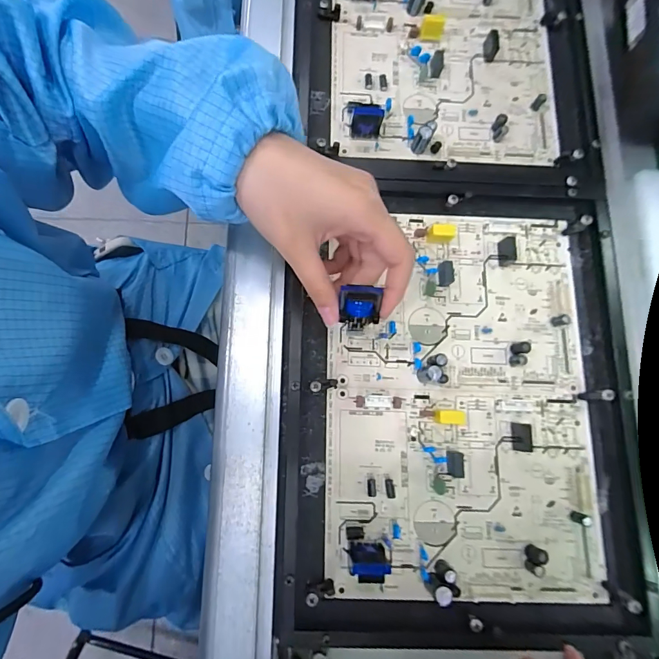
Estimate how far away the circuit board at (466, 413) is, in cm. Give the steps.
Edge pixels: (466, 217), (466, 603)
Actual span ≈ 29.1 cm
Apparent span = 603 - 217 = 386 px
Focal length ≈ 400 px
Distance from the camera = focal length * actual span / apparent span = 400 * 29.1 / 386 = 30.2 cm
